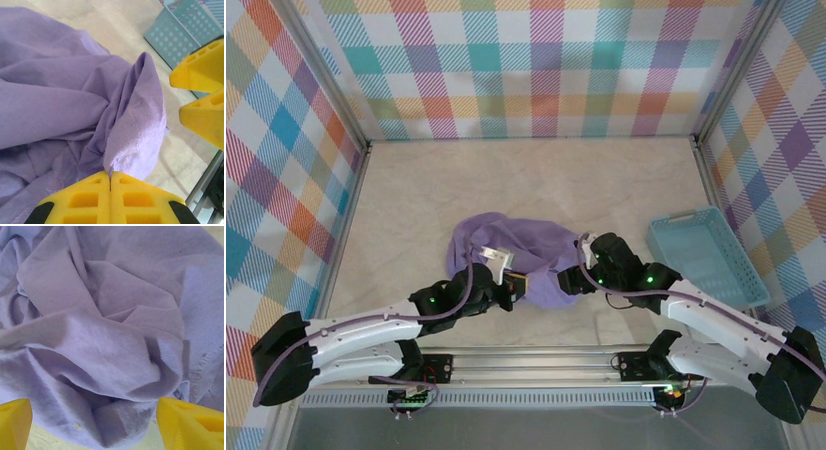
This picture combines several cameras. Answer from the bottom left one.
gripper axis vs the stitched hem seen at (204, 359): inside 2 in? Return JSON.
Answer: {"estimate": false}
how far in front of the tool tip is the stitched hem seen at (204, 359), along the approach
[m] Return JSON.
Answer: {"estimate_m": 0.084}
